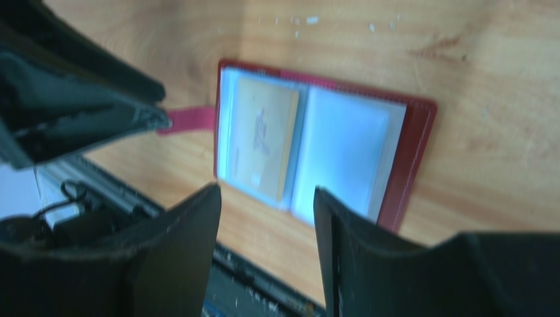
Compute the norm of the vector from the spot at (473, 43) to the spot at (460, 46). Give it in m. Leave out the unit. 0.005
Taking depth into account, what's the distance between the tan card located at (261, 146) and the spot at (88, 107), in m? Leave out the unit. 0.112
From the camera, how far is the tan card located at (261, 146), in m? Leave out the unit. 0.213
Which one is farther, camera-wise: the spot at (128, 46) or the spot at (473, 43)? spot at (128, 46)
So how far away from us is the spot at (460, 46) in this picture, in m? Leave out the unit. 0.138
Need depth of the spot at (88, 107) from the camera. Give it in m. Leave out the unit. 0.166
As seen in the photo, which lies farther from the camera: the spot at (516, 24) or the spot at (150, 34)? spot at (150, 34)
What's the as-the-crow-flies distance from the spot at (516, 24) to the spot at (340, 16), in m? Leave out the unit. 0.084
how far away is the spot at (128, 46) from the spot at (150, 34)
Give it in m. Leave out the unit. 0.043
